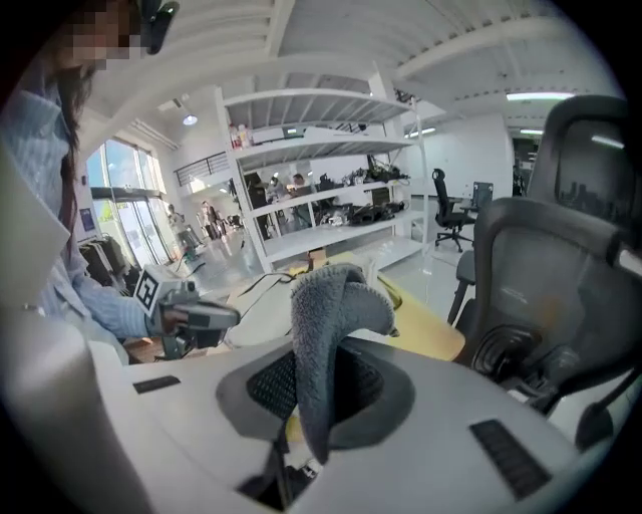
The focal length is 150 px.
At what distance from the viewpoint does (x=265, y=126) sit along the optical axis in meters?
1.235

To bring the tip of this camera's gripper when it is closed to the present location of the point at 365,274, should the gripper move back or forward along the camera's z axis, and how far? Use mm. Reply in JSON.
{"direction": "forward", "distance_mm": 207}

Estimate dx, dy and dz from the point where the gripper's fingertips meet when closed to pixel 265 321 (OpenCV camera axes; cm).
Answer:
(-11.2, 8.0, 20.2)

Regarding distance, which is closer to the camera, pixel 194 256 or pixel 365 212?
pixel 365 212

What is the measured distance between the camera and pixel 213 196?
16.105 feet

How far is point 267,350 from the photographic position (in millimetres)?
74

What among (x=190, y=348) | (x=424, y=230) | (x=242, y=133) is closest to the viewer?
(x=190, y=348)

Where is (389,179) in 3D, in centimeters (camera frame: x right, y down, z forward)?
(71.9, -84.4, 137.2)

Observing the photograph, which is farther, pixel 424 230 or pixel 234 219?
pixel 234 219

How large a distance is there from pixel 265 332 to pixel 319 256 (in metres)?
1.165

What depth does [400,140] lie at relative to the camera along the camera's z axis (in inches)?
47.84

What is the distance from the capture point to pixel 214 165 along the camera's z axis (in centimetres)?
474.9

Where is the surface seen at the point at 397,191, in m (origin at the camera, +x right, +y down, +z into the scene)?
(1.153, -1.035, 1.989)

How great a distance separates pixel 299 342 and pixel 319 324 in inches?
0.59

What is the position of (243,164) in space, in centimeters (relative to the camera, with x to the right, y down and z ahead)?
(-65.7, -83.1, 109.0)

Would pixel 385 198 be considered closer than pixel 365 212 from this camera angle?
No

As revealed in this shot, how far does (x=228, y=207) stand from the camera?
16.900 ft

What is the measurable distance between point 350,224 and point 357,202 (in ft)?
11.032

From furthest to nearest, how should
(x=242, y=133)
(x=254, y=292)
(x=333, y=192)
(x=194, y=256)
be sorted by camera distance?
(x=194, y=256), (x=333, y=192), (x=242, y=133), (x=254, y=292)

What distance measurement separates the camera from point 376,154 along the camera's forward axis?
183.1 cm

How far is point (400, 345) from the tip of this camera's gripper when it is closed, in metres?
0.265

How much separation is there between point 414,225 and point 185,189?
759.6 centimetres

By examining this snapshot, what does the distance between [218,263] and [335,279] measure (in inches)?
125.51

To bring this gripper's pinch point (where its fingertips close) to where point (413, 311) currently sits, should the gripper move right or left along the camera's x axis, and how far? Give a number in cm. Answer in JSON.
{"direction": "right", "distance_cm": 24.1}

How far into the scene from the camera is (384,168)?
1.585 m

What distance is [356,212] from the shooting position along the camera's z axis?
5.090ft
